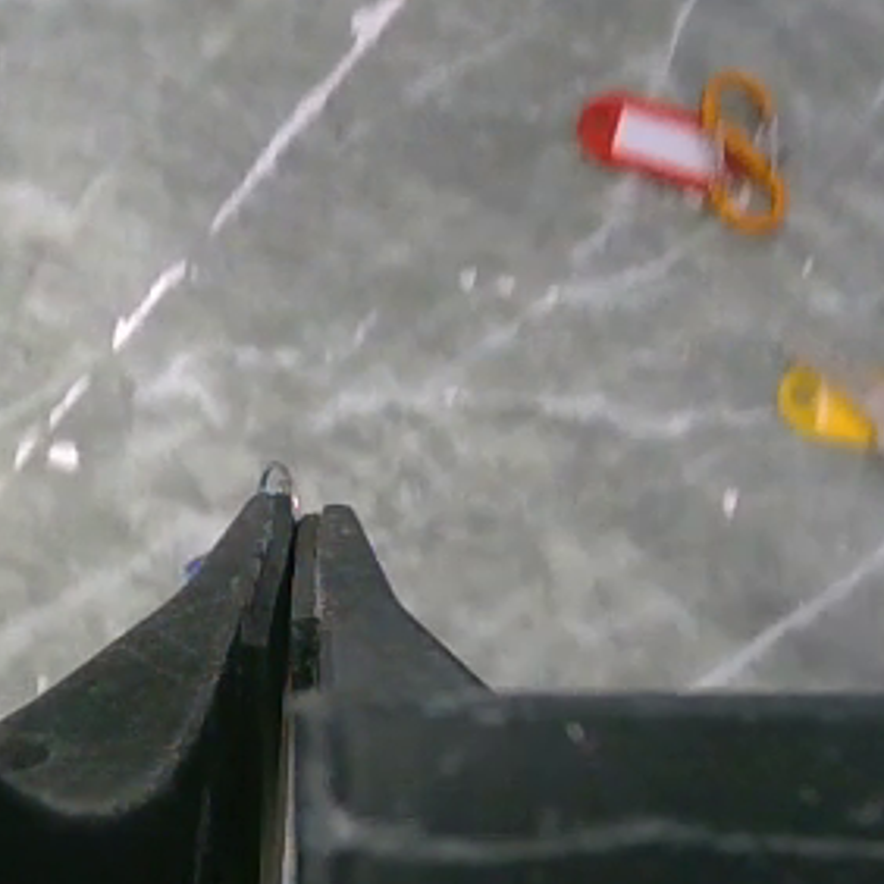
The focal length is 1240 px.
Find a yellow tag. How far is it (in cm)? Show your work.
Position in the image: (816, 409)
Edge pixels: (782, 382), (864, 449)
Apparent size = √((864 - 782)² + (449 - 382)²) = 106 px
Physical size ≈ 2.8 cm
Distance from the camera = focal length · physical size / apparent size = 1240 · 2.8 / 106 = 32.8 cm
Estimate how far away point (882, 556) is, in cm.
32.2
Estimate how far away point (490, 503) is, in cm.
32.7
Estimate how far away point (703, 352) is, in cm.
34.2
